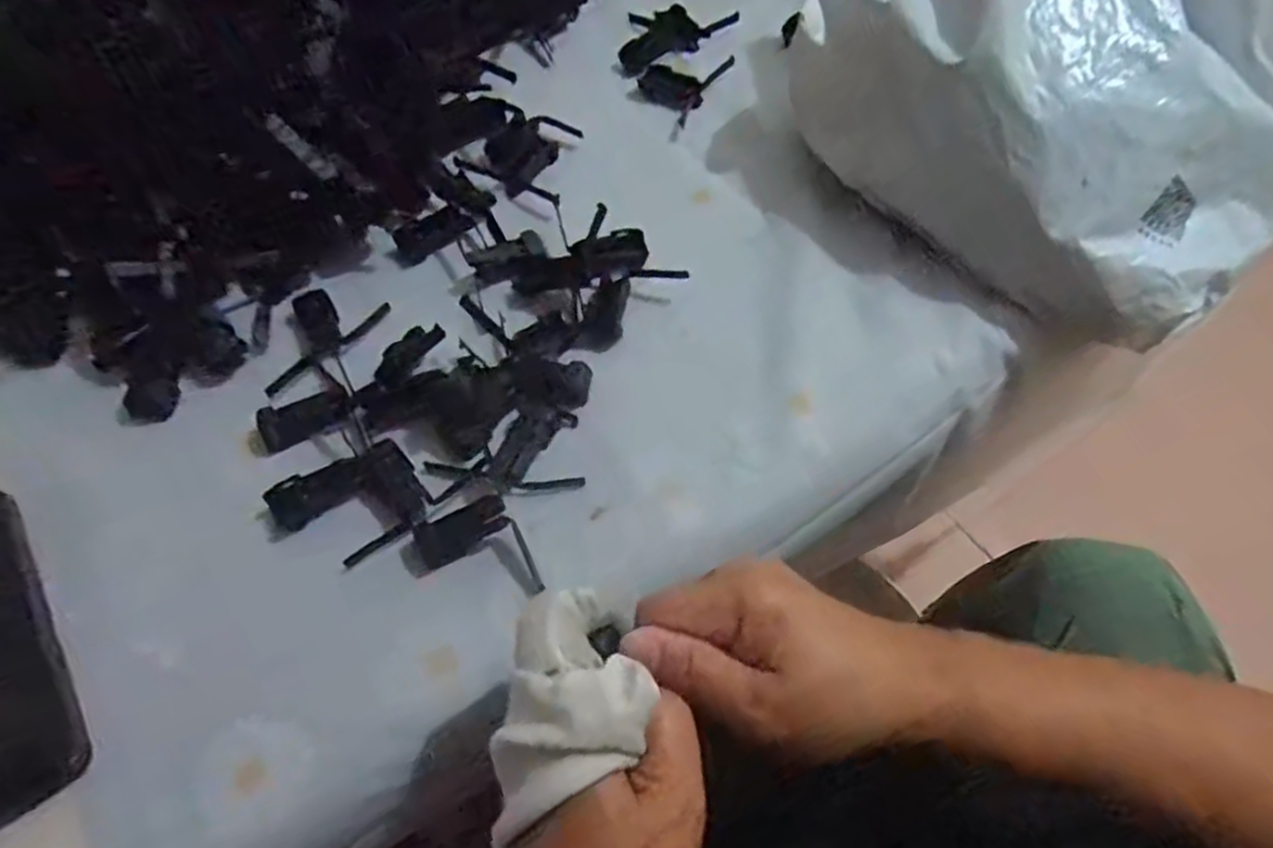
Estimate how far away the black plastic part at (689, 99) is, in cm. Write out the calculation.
Edge pixels: (735, 56), (671, 139)
True size ≈ 7.5 cm
Apparent size = √((735 − 671)² + (139 − 56)²) = 105 px
Focal length ≈ 720 px
Depth = focal length × true size ÷ apparent size = 720 × 7.5 ÷ 105 = 51.4 cm
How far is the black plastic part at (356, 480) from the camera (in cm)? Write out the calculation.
Edge pixels: (276, 527), (415, 472)
True size ≈ 7.3 cm
Apparent size = √((415 − 276)² + (527 − 472)²) = 149 px
Depth = focal length × true size ÷ apparent size = 720 × 7.3 ÷ 149 = 35.3 cm
